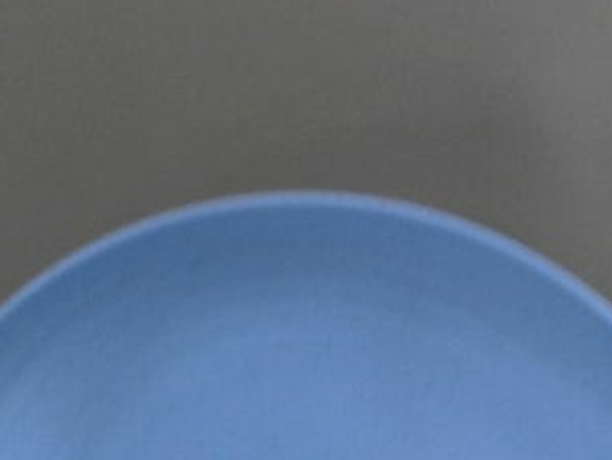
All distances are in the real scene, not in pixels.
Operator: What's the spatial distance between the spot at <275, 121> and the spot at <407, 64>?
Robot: 0.04 meters.
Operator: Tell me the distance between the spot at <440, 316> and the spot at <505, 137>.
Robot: 0.05 meters.
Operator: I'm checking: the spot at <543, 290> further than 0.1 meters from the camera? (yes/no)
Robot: Yes.
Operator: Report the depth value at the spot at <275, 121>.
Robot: 0.27 meters.
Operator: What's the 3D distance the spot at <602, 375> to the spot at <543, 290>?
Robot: 0.03 meters.
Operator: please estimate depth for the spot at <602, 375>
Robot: 0.25 meters.
